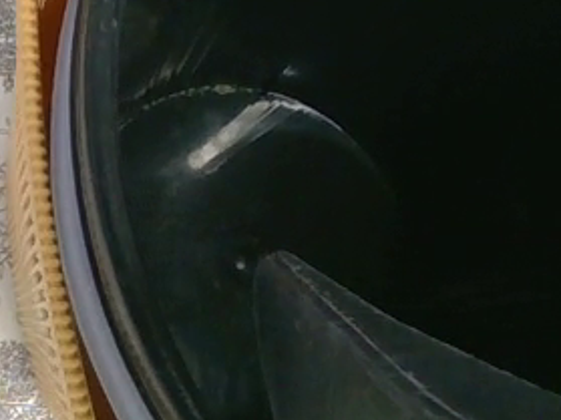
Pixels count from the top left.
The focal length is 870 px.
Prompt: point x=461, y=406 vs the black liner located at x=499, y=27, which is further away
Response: the black liner located at x=499, y=27

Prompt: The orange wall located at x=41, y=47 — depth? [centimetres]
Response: 18.1 centimetres

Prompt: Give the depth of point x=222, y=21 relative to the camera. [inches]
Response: 14.0 inches

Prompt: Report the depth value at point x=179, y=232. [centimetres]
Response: 41.6 centimetres

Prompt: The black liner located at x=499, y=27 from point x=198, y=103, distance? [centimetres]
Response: 14.2 centimetres

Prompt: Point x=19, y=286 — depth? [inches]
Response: 17.5 inches

